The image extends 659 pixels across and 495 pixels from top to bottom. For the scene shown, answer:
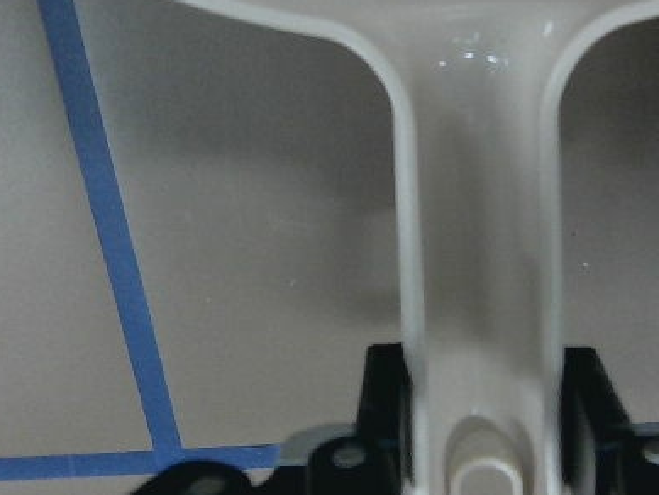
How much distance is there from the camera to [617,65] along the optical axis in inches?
8.08

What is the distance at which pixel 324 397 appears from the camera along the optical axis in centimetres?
26.3

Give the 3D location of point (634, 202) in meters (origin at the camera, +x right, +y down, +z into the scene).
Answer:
(0.088, -0.013, 0.221)

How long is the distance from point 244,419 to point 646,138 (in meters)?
0.156

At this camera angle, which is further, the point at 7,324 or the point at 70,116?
the point at 7,324

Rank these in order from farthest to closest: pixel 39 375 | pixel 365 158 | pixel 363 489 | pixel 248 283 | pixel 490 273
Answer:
pixel 39 375
pixel 248 283
pixel 365 158
pixel 490 273
pixel 363 489

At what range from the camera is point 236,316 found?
25.4 centimetres

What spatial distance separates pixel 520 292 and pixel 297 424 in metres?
0.130

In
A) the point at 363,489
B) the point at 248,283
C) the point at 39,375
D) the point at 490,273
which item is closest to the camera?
the point at 363,489

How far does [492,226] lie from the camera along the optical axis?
160 millimetres

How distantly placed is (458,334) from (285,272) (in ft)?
0.304

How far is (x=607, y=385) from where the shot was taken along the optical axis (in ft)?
0.433

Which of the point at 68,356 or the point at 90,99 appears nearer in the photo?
the point at 90,99

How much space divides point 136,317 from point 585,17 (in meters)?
0.172

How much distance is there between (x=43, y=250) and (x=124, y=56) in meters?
0.067

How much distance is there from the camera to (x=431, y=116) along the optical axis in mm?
159

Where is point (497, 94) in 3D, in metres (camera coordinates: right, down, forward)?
(0.034, -0.031, 0.155)

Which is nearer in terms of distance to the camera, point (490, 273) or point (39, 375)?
point (490, 273)

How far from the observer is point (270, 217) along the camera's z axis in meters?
0.238

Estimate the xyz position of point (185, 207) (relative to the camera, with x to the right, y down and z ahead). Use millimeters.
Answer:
(-42, -12, 241)

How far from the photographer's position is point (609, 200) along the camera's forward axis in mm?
222

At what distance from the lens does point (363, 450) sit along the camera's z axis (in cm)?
11.3

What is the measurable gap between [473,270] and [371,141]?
7.4 cm
